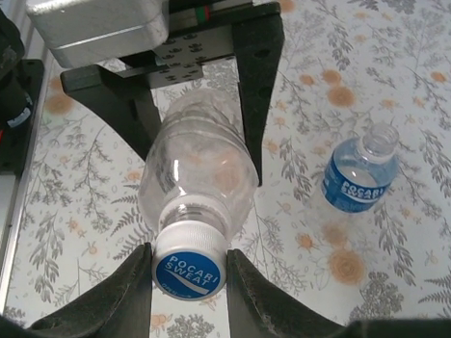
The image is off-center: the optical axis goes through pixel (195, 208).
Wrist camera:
The camera defines the axes x right, y down, z forward. What's the position of the blue-label bottle relative to it in inches?

5.8, -1.0, 13.6

